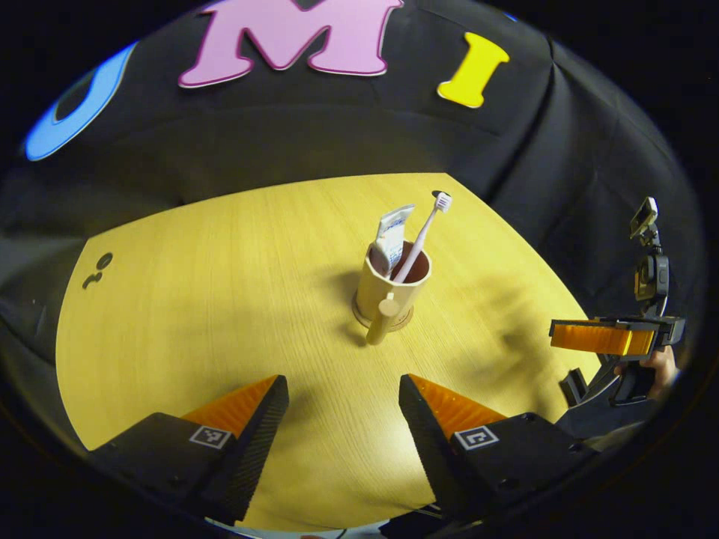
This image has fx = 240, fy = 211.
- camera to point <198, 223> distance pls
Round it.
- ~42 centimetres
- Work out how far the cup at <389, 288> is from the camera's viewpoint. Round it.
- ~25 centimetres
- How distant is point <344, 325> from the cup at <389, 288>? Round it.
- ~11 centimetres
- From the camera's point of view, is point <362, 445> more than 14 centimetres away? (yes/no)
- yes
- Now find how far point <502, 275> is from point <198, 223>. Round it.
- ~65 centimetres
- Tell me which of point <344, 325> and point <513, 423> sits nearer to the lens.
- point <513, 423>
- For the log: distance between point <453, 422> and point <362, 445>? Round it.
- ~21 centimetres
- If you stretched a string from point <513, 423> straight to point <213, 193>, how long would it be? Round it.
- ~62 centimetres
